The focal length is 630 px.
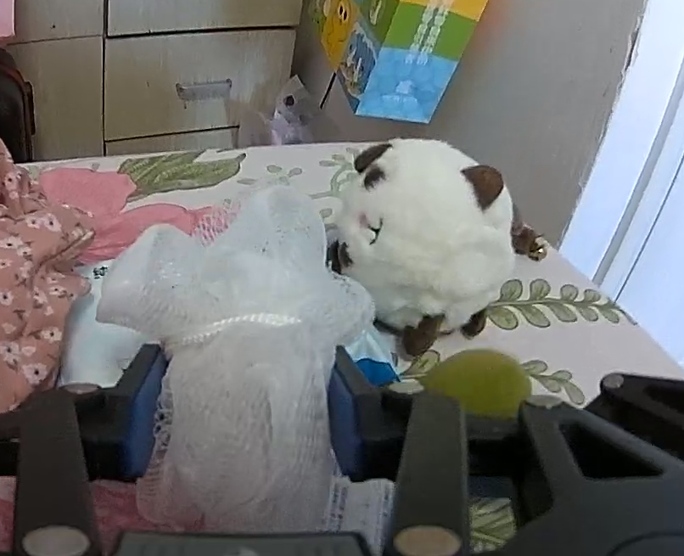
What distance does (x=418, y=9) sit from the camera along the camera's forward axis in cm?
62.0

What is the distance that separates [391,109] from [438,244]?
52.5 centimetres

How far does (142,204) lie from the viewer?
0.975 ft

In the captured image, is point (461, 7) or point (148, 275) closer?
point (148, 275)

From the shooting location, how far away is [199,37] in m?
0.962

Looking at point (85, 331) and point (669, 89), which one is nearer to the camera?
point (85, 331)

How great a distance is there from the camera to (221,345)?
0.441 ft

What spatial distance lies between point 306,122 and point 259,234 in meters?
0.930

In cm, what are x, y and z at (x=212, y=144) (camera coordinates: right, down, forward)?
(-23.2, -24.1, 111.0)

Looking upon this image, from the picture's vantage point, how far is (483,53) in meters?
0.676

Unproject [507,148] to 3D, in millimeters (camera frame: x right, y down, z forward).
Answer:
(184, -137, 671)

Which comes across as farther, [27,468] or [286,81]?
[286,81]

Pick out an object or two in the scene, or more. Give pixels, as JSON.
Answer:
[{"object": "white mesh puff", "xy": [248, 333]}]

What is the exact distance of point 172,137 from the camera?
1059 mm

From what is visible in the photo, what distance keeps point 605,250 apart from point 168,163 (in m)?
0.516

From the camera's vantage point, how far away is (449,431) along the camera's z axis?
0.095 meters

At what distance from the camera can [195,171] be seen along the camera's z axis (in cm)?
33.1

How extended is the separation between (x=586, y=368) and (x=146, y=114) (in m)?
0.905
